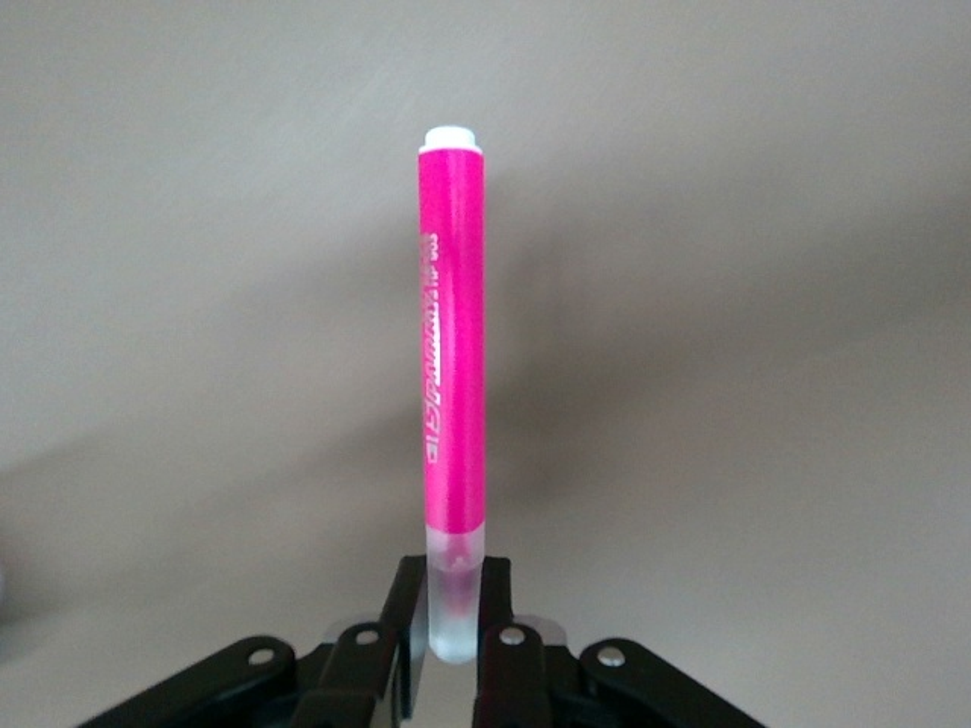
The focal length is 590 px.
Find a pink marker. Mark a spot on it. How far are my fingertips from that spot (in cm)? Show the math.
Where the fingertips would meet: pixel (453, 592), depth ≈ 16.4 cm
Pink marker: pixel (449, 158), depth ≈ 13.1 cm
Forward = object depth − fingertip depth = 13.1 − 16.4 = -3.3 cm
Right of the fingertips ≈ 0.1 cm
Down from the fingertips ≈ -11.0 cm
Distance = √(forward² + right² + down²) = √((-3.3)² + 0.1² + (-11.0)²) = 11.5 cm
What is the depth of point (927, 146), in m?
0.233
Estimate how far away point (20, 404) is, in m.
0.244
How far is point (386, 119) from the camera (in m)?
0.214
